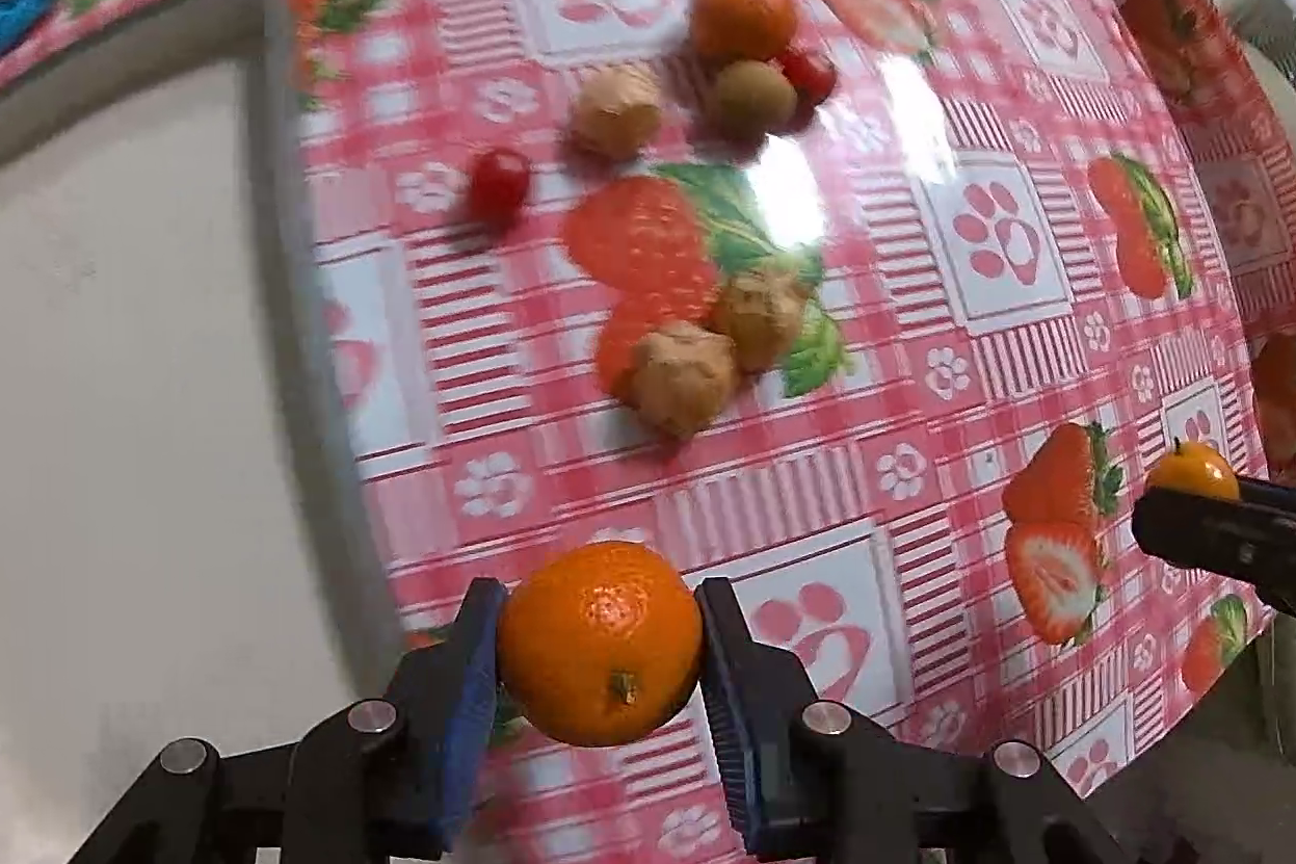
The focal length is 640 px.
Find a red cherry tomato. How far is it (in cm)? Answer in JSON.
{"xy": [499, 178], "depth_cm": 16.2}
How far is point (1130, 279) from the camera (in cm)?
20.0
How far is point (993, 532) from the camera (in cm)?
18.2
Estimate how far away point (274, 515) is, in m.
0.157
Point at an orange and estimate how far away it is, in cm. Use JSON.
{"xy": [603, 632], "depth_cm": 9.9}
